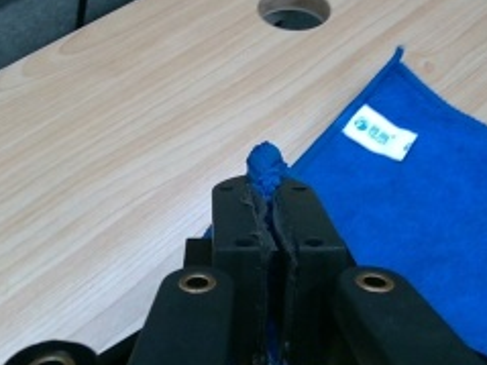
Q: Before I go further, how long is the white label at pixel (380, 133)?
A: 3.2 centimeters
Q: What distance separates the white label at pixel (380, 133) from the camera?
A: 23.0 centimeters
